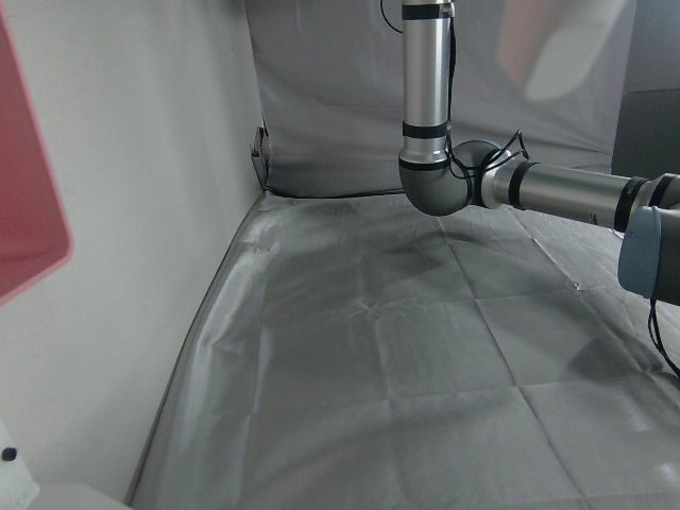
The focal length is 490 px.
How far does the spot at <281, 339> lie from the point of view of this shot? -> 29.7 inches
Figure out whether the spot at <14, 169> or the spot at <493, 29> is nearer the camera. -> the spot at <14, 169>
Measured from the camera, is the spot at <541, 374> farther than the spot at <454, 298>? Write 1 for yes and 0 for no. -> 0
How far away does the spot at <301, 97> sit from the point where this was shot? -> 49.6 inches
Estimate the camera's range to the spot at <107, 159>. -> 21.2 inches
